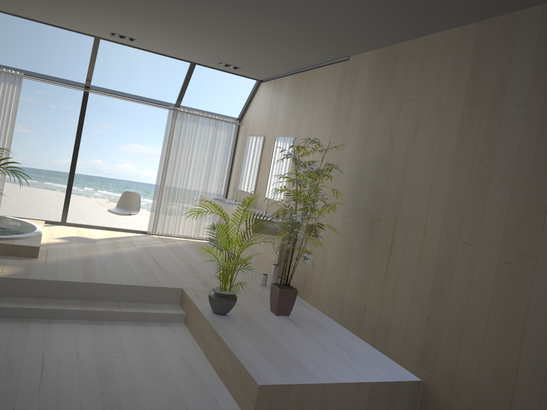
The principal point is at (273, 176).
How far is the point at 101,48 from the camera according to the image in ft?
54.7

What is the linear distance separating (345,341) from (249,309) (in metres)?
0.97

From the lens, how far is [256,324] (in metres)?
4.15

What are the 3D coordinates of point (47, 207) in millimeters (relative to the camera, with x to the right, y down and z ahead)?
(-7828, 1083, 16363)

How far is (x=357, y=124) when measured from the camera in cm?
489

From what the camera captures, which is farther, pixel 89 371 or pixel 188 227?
pixel 188 227

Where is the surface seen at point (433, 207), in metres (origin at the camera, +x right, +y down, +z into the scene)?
(1.26, 0.25, 3.73)

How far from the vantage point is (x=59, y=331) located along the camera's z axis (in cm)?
390

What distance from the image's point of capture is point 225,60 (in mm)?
6550

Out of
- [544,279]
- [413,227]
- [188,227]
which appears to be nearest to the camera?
[544,279]

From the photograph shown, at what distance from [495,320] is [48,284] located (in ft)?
12.2

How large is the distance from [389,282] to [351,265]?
0.58 meters

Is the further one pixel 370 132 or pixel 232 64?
pixel 232 64

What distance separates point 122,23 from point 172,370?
395cm

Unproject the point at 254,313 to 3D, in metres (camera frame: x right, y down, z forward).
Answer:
(-0.18, 1.29, 4.47)

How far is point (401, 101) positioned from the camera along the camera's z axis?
4301 millimetres

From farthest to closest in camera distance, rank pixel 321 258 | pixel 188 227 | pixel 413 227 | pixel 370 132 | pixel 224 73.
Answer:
1. pixel 224 73
2. pixel 188 227
3. pixel 321 258
4. pixel 370 132
5. pixel 413 227

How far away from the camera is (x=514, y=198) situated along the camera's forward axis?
3.10 metres

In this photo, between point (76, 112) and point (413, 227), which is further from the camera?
point (76, 112)

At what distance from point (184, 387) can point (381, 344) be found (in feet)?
5.57

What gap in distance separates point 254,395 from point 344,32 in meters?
3.20

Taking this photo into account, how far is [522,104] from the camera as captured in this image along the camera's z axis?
3.15 metres

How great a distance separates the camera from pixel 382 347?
4.01 meters
